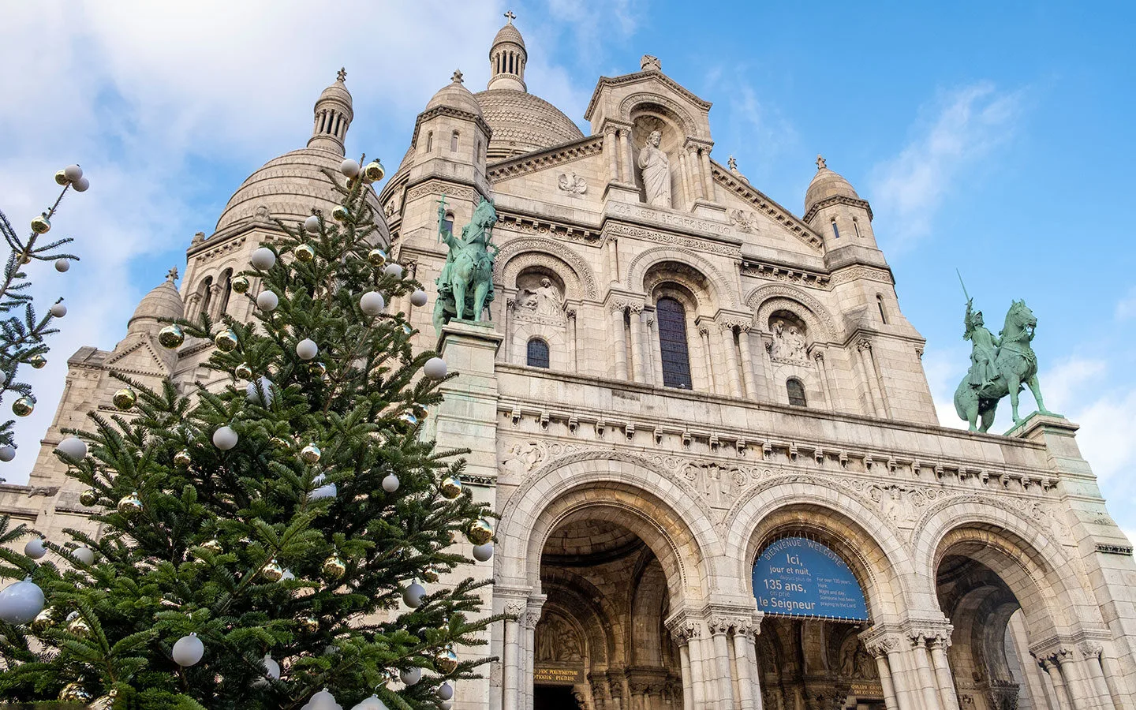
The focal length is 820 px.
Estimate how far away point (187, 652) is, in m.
5.60
